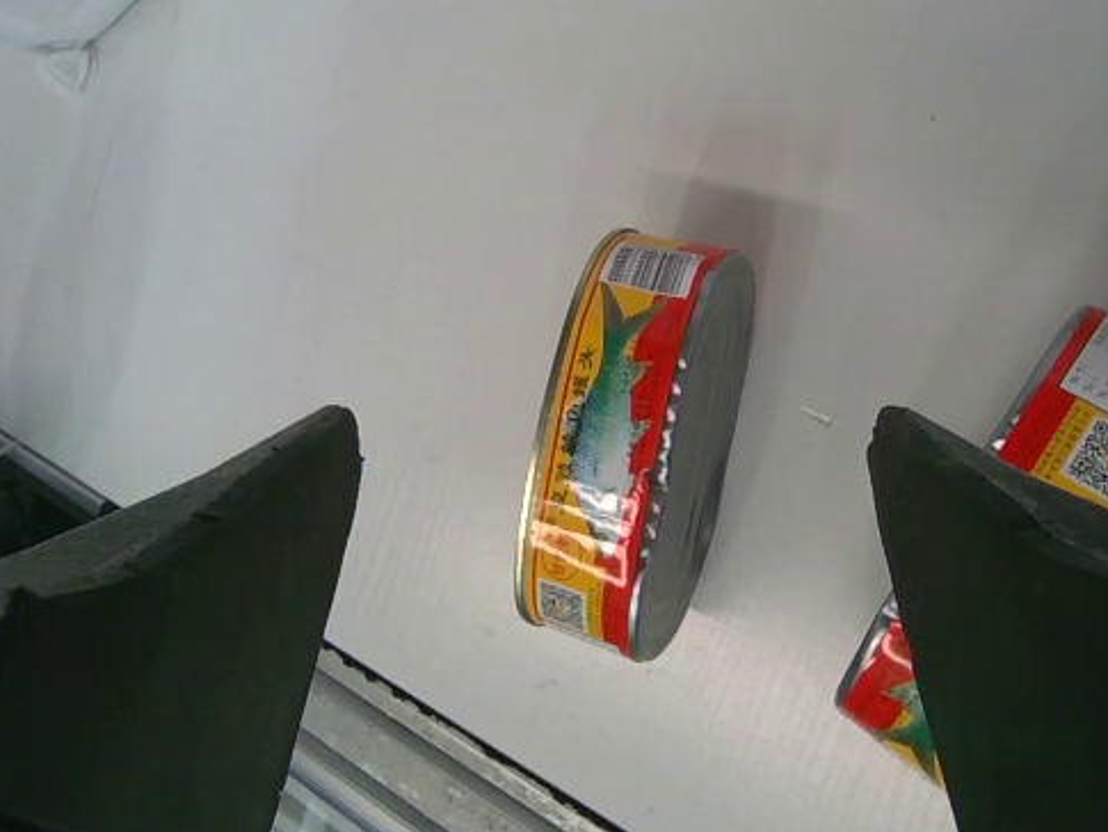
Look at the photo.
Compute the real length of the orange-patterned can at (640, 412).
around 135 mm

